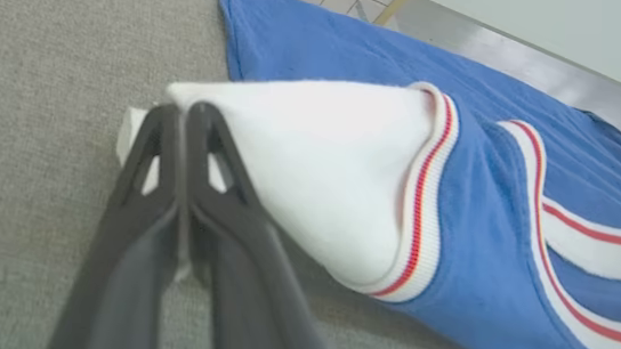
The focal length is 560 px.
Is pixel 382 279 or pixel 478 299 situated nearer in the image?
pixel 382 279

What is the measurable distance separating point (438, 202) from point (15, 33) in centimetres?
17.2

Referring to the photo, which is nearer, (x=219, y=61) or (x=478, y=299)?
(x=478, y=299)

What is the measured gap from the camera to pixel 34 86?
0.199m

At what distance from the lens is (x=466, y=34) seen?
119.8 cm

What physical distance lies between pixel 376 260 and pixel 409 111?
45mm

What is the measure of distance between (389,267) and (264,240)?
0.332 feet

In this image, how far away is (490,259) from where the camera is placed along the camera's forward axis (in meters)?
0.217

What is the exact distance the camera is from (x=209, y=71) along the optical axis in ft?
0.865

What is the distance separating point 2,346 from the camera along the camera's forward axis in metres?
0.149

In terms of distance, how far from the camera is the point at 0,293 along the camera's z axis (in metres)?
0.155

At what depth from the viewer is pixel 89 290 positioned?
0.066 metres

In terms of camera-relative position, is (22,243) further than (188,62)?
No

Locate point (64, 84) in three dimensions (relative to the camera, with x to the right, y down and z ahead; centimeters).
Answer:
(-9.7, -3.5, 20.7)

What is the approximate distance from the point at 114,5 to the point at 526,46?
121.7cm

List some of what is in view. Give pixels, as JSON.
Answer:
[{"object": "white cloth", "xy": [285, 143]}]

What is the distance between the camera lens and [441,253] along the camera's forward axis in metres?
0.188

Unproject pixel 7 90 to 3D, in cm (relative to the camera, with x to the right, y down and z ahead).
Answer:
(-11.3, -3.0, 19.0)
